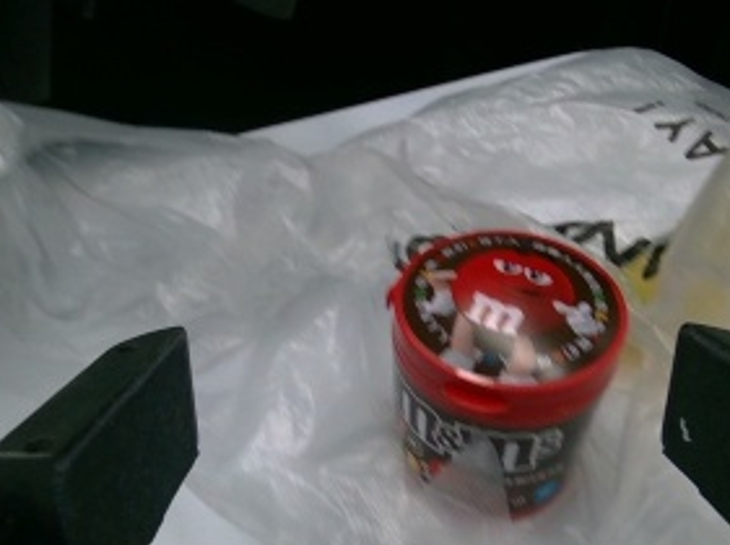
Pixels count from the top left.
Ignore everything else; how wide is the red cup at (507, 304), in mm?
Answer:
Around 57 mm, I'd say.
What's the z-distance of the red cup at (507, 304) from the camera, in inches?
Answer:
Roughly 6.1 in from the viewpoint.
